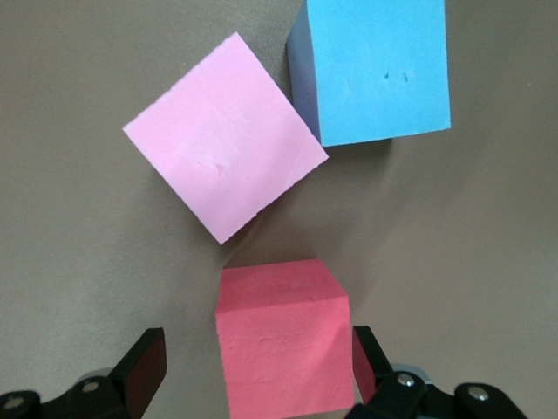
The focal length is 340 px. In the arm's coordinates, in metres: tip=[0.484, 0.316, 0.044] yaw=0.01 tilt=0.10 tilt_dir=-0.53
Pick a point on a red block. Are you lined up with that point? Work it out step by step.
Red block: at (283, 337)
Going straight down, the gripper lands at: (258, 333)
Offset right in the picture ≈ 0.012 m
Offset up in the picture ≈ 0.002 m
Picture right, in the arm's axes = (cos(yaw), sin(yaw)) = (cos(0.01), sin(0.01)) = (1.000, 0.010)
Picture up, in the arm's axes = (-sin(yaw), cos(yaw)) = (-0.010, 1.000)
Move = offset right × picture right + offset up × picture up = 0.012 × (1.000, 0.010) + 0.002 × (-0.010, 1.000) = (0.012, 0.002) m
New position = tip + move = (0.484, 0.316) + (0.012, 0.002) = (0.496, 0.318) m
Length of the move = √(0.012² + 0.002²) = 0.012 m
Lined up (within 0.02 m)? 0.012 < 0.02, so yes
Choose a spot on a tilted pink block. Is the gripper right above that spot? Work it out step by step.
Tilted pink block: at (225, 147)
Going straight down, the gripper lands at: (258, 333)
Offset right in the picture ≈ -0.011 m
Offset up in the picture ≈ 0.089 m
Picture right, in the arm's axes = (cos(yaw), sin(yaw)) = (cos(0.01), sin(0.01)) = (1.000, 0.010)
Picture up, in the arm's axes = (-sin(yaw), cos(yaw)) = (-0.010, 1.000)
Move = offset right × picture right + offset up × picture up = -0.011 × (1.000, 0.010) + 0.089 × (-0.010, 1.000) = (-0.012, 0.089) m
New position = tip + move = (0.484, 0.316) + (-0.012, 0.089) = (0.472, 0.405) m
Length of the move = √((-0.012)² + 0.089²) = 0.090 m
Lined up (within 0.02 m)? 0.090 ≥ 0.02, so no
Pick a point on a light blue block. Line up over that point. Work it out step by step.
Light blue block: at (370, 70)
Going straight down, the gripper lands at: (258, 333)
Offset right in the picture ≈ 0.049 m
Offset up in the picture ≈ 0.120 m
Picture right, in the arm's axes = (cos(yaw), sin(yaw)) = (cos(0.01), sin(0.01)) = (1.000, 0.010)
Picture up, in the arm's axes = (-sin(yaw), cos(yaw)) = (-0.010, 1.000)
Move = offset right × picture right + offset up × picture up = 0.049 × (1.000, 0.010) + 0.120 × (-0.010, 1.000) = (0.048, 0.120) m
New position = tip + move = (0.484, 0.316) + (0.048, 0.120) = (0.532, 0.436) m
Length of the move = √(0.048² + 0.120²) = 0.129 m
Lined up before the move (within 0.02 m)? 0.129 ≥ 0.02, so no
